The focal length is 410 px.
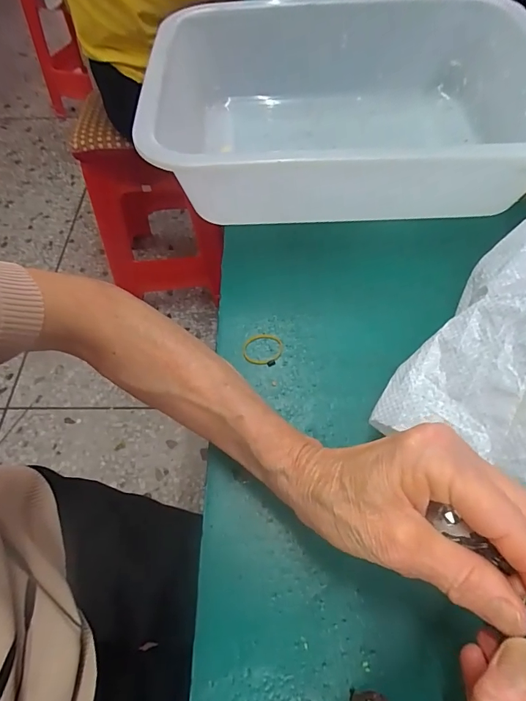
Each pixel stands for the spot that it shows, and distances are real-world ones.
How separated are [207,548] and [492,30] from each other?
1.840 feet

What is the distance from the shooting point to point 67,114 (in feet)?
6.976

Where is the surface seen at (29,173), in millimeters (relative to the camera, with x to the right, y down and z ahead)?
(-1021, -775, 1813)

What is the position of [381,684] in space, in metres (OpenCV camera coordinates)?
(0.061, 0.171, 0.212)

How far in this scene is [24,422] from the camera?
1128 millimetres

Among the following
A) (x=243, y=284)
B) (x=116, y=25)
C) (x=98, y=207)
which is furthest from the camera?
(x=98, y=207)

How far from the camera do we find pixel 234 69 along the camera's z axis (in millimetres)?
481

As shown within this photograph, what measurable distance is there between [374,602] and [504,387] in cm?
14.1

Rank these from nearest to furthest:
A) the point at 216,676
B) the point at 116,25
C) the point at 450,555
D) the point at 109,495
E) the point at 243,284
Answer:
the point at 450,555
the point at 216,676
the point at 243,284
the point at 109,495
the point at 116,25

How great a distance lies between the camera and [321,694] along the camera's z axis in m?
0.212

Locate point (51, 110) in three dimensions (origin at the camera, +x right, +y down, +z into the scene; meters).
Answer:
(-1.074, -1.216, 2.099)

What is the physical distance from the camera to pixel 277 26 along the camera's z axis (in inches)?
17.88

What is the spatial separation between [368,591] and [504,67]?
20.77 inches

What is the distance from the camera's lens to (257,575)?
241mm

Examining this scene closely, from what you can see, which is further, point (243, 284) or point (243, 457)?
point (243, 284)

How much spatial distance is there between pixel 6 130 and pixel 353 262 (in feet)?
7.724

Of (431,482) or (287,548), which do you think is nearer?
(431,482)

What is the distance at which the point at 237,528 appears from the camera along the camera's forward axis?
255mm

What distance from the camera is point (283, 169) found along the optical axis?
0.355 m

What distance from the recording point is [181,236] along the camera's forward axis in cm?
158.5

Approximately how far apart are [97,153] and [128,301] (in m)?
0.791

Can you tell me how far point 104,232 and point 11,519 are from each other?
37.46 inches

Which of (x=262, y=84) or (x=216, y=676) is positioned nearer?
(x=216, y=676)
